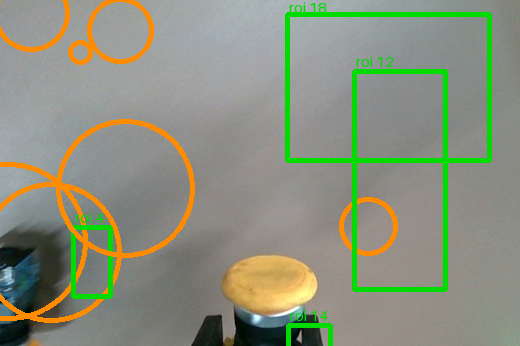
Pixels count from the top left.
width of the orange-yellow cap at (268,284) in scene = 0.04 m.
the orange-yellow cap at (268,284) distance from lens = 0.14 m.
